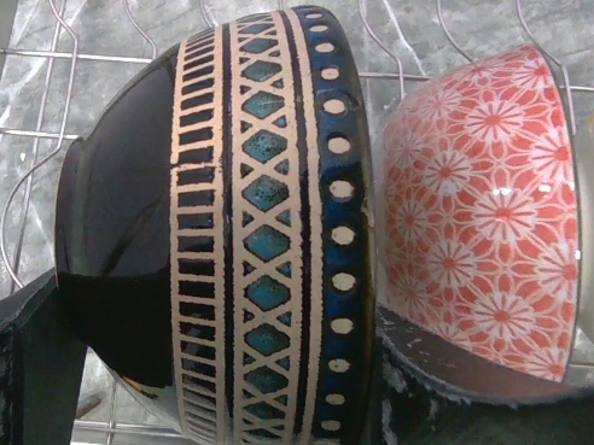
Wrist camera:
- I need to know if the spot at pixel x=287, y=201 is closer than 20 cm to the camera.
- Yes
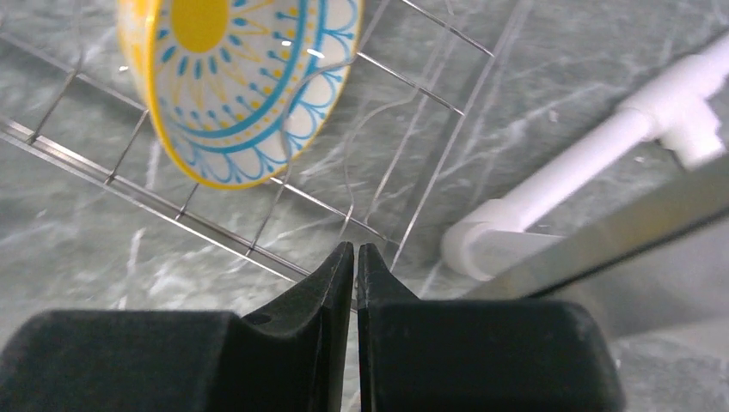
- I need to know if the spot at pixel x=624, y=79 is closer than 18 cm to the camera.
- No
